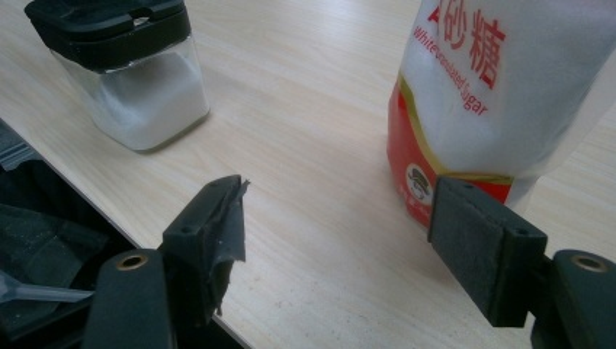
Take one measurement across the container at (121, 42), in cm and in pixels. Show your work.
Actual size ≈ 8.6 cm
Edge pixels: (76, 86), (187, 17)
Size in pixels = √((187 - 76)² + (86 - 17)²) = 131 px
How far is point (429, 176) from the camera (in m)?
0.148
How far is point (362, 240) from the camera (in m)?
0.180
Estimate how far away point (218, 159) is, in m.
0.227
